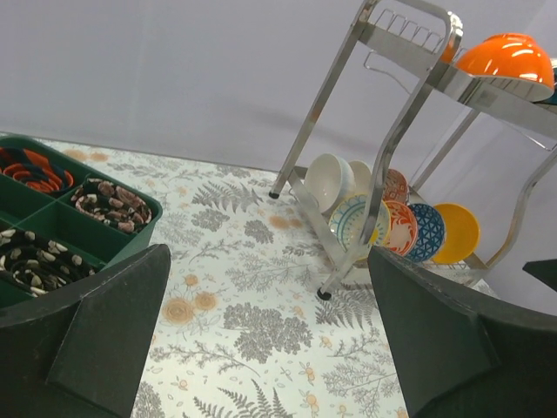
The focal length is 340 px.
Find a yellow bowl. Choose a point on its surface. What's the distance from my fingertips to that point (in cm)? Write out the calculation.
Where the fingertips would meet: at (268, 253), depth ≈ 14.9 cm
Yellow bowl: at (461, 222), depth ≈ 68.8 cm
Forward = object depth - fingertip depth = 68.8 - 14.9 = 53.9 cm
Right of the fingertips ≈ 38.7 cm
Down from the fingertips ≈ 0.3 cm
Total distance = sqrt(forward^2 + right^2 + down^2) = sqrt(53.9^2 + 38.7^2 + 0.3^2) = 66.4 cm
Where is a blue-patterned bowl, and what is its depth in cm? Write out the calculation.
Position in the image: (430, 221)
Edges: (424, 260), (427, 204)
Size in pixels = sqrt((427 - 424)^2 + (260 - 204)^2) = 56 px
Real size ≈ 10.4 cm
Depth = focal length * real size / size in pixels = 340 * 10.4 / 56 = 63.1 cm
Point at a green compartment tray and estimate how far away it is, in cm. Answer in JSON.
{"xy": [63, 222], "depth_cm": 42.8}
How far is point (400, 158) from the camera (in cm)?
96.4
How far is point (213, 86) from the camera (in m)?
0.671
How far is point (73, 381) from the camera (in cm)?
7.9
